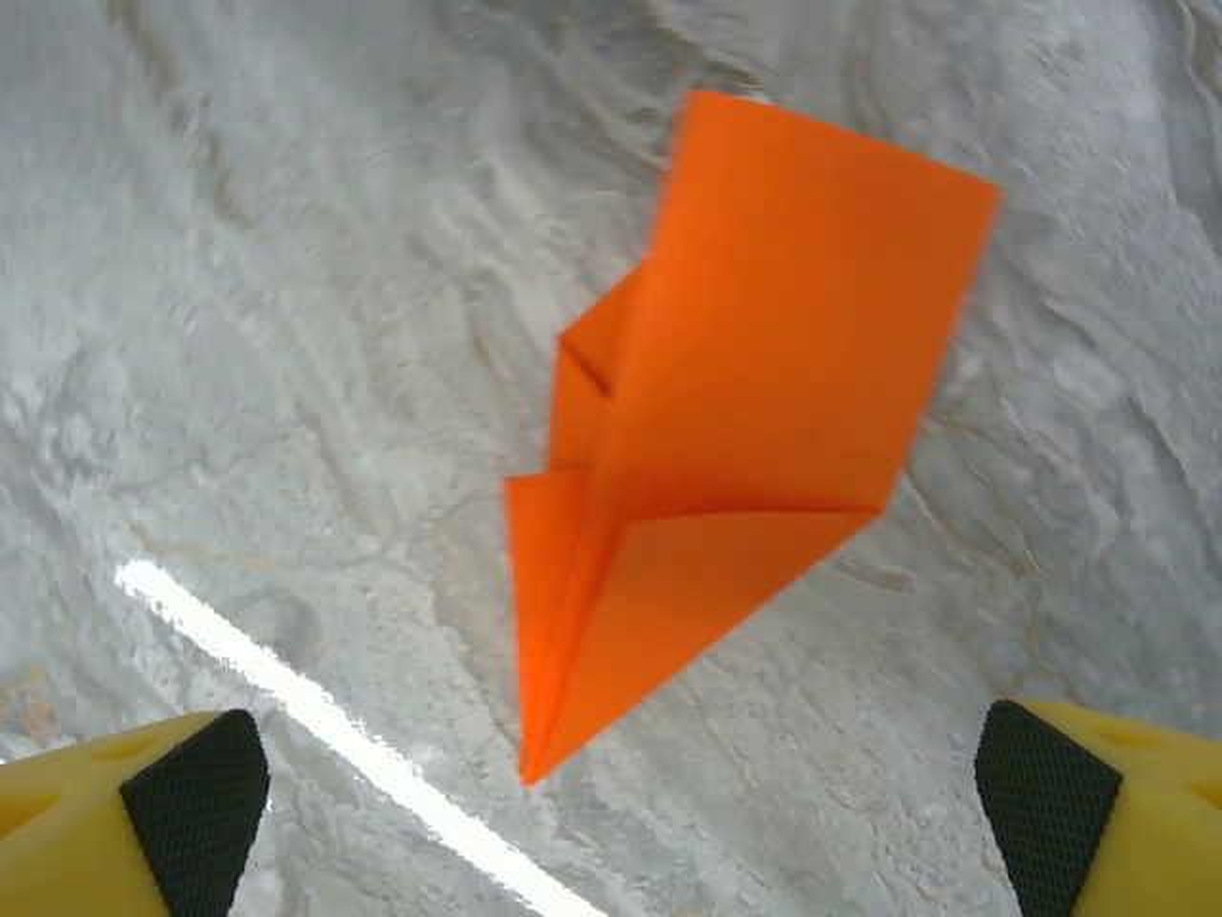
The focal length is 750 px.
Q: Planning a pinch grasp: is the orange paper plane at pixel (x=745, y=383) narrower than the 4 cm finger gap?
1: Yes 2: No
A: 2: No
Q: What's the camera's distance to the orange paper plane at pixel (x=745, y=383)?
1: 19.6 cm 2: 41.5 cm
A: 1: 19.6 cm
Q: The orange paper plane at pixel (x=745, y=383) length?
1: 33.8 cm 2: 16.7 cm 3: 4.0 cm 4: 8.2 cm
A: 2: 16.7 cm
